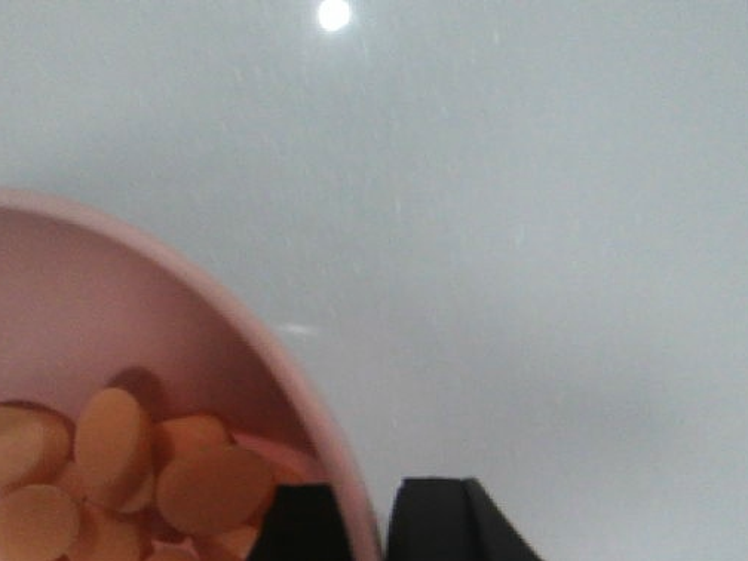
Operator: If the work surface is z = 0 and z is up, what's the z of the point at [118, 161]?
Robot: 0.000 m
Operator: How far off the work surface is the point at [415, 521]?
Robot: 0.086 m
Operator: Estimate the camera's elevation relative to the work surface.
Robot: 0.191 m
